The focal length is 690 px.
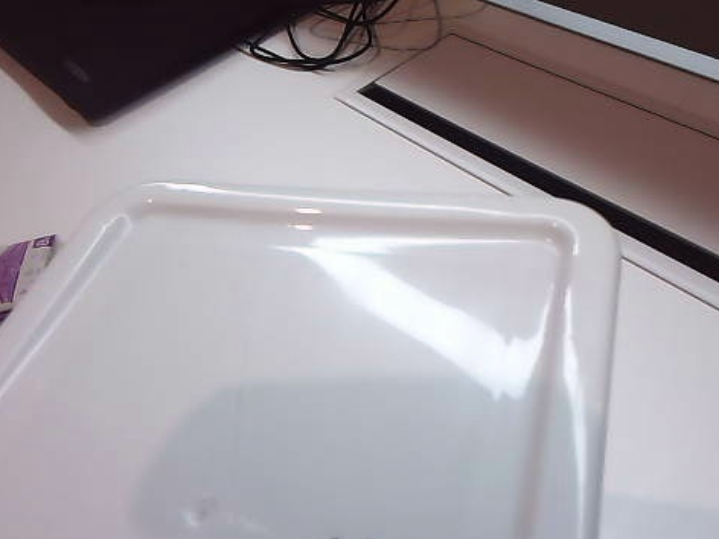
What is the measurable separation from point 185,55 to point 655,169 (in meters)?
0.364

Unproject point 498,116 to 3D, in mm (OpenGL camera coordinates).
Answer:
(90, 99, -447)

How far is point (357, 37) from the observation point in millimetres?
550

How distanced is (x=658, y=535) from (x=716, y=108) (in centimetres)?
26.8

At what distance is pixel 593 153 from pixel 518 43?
0.137 metres

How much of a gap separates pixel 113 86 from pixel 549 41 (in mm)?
320

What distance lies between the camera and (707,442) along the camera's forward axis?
0.880ft

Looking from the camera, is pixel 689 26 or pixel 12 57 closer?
pixel 689 26

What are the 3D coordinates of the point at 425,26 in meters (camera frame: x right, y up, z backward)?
(0.052, 0.187, -0.542)

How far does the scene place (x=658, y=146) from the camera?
39.4cm

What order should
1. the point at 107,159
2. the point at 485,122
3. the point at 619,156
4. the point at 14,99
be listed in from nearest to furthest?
the point at 619,156
the point at 485,122
the point at 107,159
the point at 14,99

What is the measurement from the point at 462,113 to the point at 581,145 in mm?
85

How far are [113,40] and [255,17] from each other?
0.113 m

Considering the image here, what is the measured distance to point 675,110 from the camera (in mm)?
412

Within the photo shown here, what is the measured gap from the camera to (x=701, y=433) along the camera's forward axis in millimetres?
271

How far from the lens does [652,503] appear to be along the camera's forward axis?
257 millimetres

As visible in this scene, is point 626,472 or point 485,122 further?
point 485,122

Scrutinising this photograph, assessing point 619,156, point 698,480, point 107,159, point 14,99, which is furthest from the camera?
point 14,99

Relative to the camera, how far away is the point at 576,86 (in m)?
0.451

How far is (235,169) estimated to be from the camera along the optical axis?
1.524ft

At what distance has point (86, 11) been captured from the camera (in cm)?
62.4

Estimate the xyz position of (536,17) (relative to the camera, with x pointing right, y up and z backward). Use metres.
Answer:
(0.131, 0.185, -0.511)

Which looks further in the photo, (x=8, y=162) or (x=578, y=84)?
(x=8, y=162)
